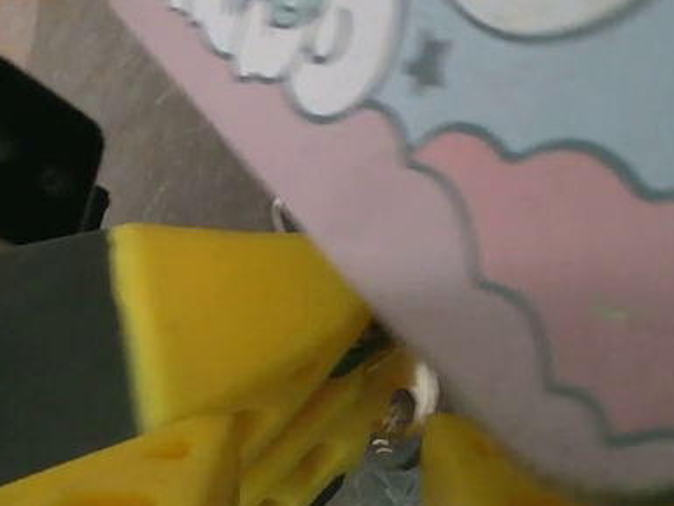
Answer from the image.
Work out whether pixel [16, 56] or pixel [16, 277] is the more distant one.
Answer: pixel [16, 56]
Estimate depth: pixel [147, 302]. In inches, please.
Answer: 3.8 in
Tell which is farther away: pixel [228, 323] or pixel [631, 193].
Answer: pixel [228, 323]
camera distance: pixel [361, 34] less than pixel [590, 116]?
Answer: no
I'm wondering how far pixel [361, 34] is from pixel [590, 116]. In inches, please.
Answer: 1.2 in
